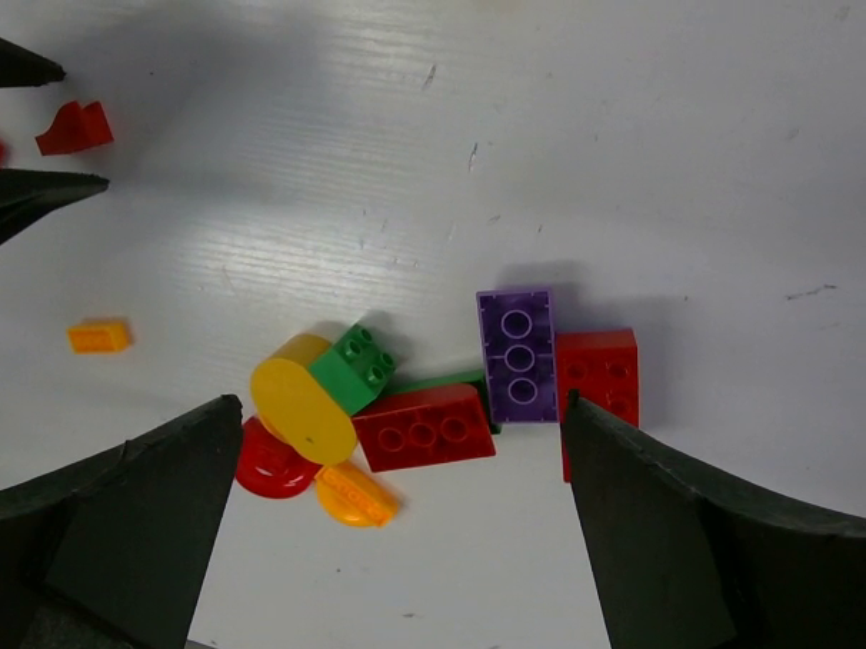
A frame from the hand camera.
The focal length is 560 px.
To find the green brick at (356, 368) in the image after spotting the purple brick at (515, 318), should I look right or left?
left
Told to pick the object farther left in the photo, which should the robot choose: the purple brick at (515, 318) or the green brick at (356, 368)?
the green brick
